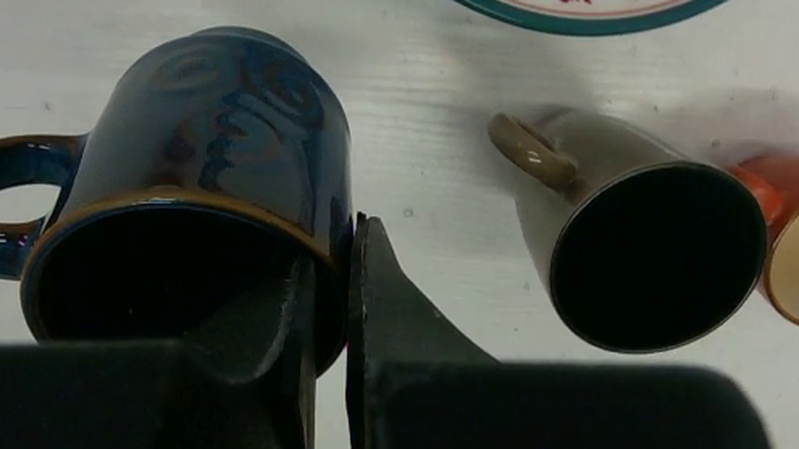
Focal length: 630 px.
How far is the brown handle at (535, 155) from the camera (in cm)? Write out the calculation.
True span ≈ 3.0 cm
Opposite edges: (493, 119), (569, 184)
Span in pixels = √((569 − 493)² + (184 − 119)²) = 100 px
Depth = focal length × true span ÷ span in pixels = 630 × 3.0 ÷ 100 = 18.9 cm
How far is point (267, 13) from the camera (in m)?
0.242
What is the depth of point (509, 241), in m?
0.283
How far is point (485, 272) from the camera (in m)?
0.288
